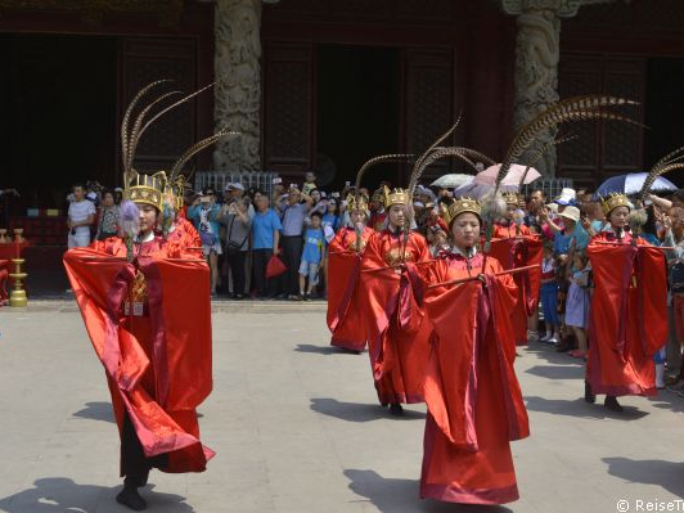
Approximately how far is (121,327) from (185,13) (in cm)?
1361

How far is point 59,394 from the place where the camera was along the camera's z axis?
9.19 meters

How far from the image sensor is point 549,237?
12606 mm

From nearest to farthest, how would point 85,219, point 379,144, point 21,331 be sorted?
point 21,331, point 85,219, point 379,144

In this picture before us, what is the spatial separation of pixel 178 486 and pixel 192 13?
13.7 metres

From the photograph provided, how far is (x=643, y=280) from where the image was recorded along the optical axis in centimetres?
880

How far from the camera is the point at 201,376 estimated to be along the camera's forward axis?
244 inches

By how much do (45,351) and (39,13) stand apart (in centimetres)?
910

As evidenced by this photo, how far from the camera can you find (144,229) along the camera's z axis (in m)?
6.52

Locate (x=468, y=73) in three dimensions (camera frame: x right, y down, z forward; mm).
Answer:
(2255, -3251, 19750)

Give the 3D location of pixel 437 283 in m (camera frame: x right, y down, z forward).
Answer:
(0.53, 0.15, 6.19)

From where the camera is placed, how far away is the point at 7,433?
7708 mm

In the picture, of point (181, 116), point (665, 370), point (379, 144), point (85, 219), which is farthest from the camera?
point (379, 144)

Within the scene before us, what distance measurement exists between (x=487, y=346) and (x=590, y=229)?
16.5 feet

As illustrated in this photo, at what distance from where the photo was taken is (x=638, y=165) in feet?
67.7

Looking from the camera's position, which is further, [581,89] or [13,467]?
[581,89]

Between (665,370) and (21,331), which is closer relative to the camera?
(665,370)

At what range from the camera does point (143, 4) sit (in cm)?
1869

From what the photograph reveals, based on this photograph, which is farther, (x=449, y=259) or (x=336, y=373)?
(x=336, y=373)

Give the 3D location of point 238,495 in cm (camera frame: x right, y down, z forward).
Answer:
(-59, 135, 630)

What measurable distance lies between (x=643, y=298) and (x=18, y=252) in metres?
9.12

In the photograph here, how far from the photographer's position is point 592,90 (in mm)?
20153

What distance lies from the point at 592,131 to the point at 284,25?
235 inches
